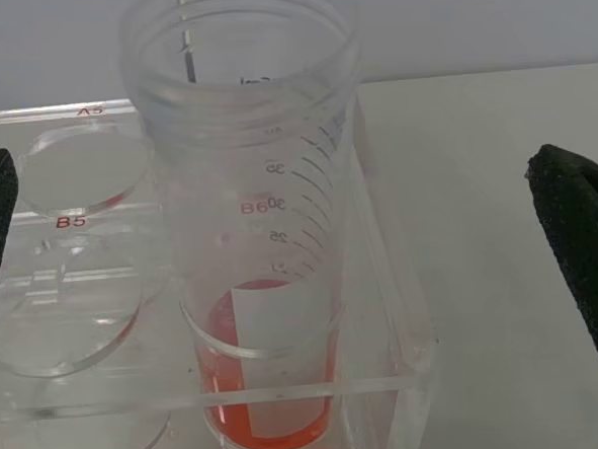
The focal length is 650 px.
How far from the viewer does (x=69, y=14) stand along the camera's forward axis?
0.240 m

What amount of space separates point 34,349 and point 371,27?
175 mm

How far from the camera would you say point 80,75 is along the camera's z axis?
26.0cm

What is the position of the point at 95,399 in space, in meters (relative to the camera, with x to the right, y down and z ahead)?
(-0.058, 0.049, 0.182)

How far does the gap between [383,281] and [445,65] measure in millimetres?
112

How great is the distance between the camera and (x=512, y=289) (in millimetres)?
219

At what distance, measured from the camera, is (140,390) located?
7.26 inches

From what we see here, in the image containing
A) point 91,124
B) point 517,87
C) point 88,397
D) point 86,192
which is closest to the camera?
point 88,397

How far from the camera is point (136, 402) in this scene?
0.598 ft

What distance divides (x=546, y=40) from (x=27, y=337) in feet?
0.774

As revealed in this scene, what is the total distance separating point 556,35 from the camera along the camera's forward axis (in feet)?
0.926

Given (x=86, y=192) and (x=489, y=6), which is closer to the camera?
(x=86, y=192)

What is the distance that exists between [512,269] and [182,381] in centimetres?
11.3

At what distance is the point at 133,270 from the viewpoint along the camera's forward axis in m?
0.210

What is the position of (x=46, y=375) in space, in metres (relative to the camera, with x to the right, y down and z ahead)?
(-0.074, 0.044, 0.186)

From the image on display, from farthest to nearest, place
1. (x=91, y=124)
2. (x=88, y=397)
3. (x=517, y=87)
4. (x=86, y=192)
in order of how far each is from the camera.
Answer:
1. (x=517, y=87)
2. (x=91, y=124)
3. (x=86, y=192)
4. (x=88, y=397)

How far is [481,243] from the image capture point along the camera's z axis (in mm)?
231

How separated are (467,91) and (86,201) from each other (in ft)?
0.540

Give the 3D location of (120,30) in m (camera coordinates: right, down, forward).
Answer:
(-0.070, -0.076, 0.248)

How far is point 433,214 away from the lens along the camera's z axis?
0.241 metres

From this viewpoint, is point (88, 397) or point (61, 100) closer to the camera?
point (88, 397)

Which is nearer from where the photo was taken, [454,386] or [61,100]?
[454,386]

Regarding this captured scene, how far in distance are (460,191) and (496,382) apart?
0.258 feet
